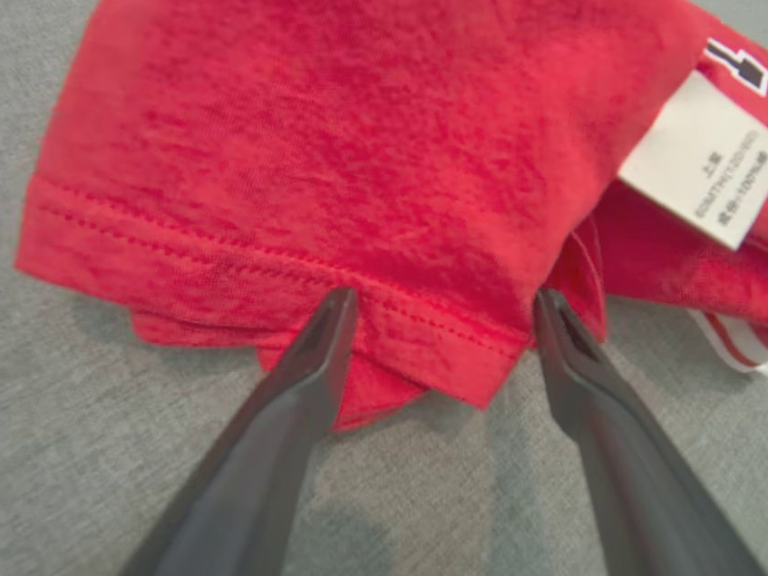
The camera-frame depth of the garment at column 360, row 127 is 9.0 cm.
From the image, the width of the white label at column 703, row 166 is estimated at 2.8 cm.
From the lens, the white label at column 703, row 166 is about 9.3 cm away.
